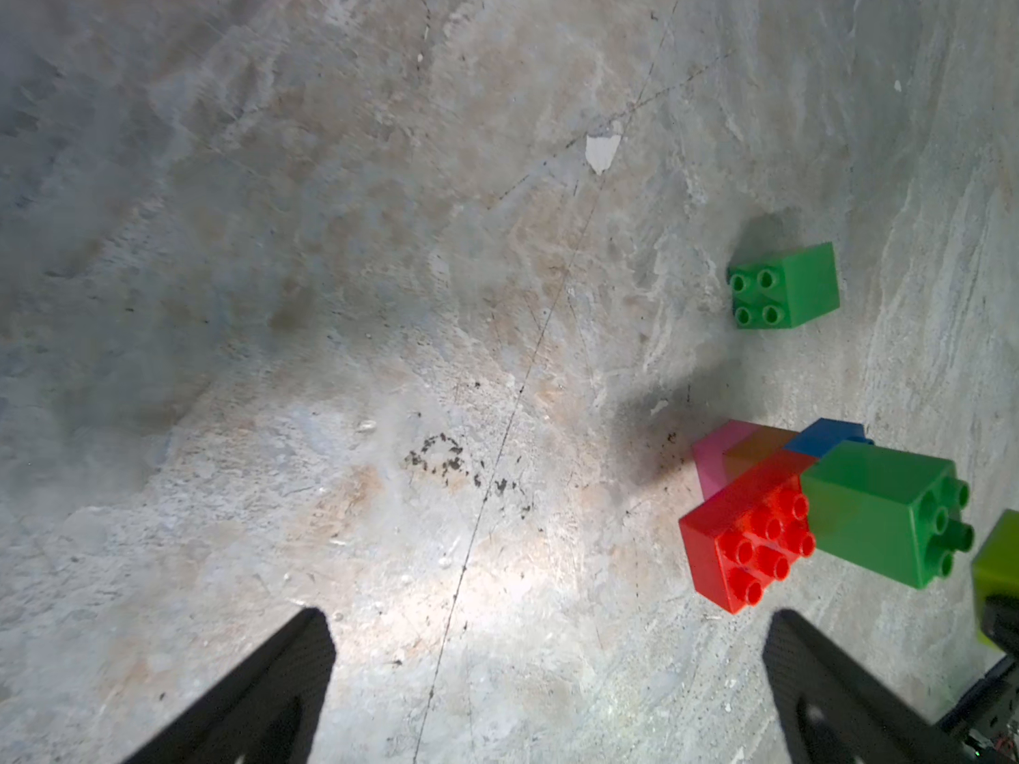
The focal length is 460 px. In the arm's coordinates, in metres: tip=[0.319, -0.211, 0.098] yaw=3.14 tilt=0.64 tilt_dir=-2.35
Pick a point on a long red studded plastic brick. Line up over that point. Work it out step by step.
Long red studded plastic brick: at (744, 532)
Going straight down, the gripper lands at: (438, 496)
Offset right in the picture ≈ 0.100 m
Offset up in the picture ≈ -0.012 m
Picture right, in the arm's axes = (cos(yaw), sin(yaw)) = (cos(3.14), sin(3.14)) = (-1.000, 0.002)
Picture up, in the arm's axes = (-sin(yaw), cos(yaw)) = (-0.002, -1.000)
Move = offset right × picture right + offset up × picture up = 0.100 × (-1.000, 0.002) + (-0.012) × (-0.002, -1.000) = (-0.100, 0.012) m
Target = tip + move = (0.319, -0.211) + (-0.100, 0.012) = (0.219, -0.199) m
Distance to move = √((-0.100)² + 0.012²) = 0.101 m
Lined up to begin with (within 0.02 m)? 0.101 ≥ 0.02, so no
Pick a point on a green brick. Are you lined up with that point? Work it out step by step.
Green brick: at (886, 498)
Going straight down, the gripper lands at: (438, 496)
Offset right in the picture ≈ 0.132 m
Offset up in the picture ≈ 0.004 m
Picture right, in the arm's axes = (cos(yaw), sin(yaw)) = (cos(3.14), sin(3.14)) = (-1.000, 0.002)
Picture up, in the arm's axes = (-sin(yaw), cos(yaw)) = (-0.002, -1.000)
Move = offset right × picture right + offset up × picture up = 0.132 × (-1.000, 0.002) + 0.004 × (-0.002, -1.000) = (-0.132, -0.004) m
Target = tip + move = (0.319, -0.211) + (-0.132, -0.004) = (0.187, -0.215) m
Distance to move = √((-0.132)² + (-0.004)²) = 0.132 m
Lined up (within 0.02 m)? 0.132 ≥ 0.02, so no
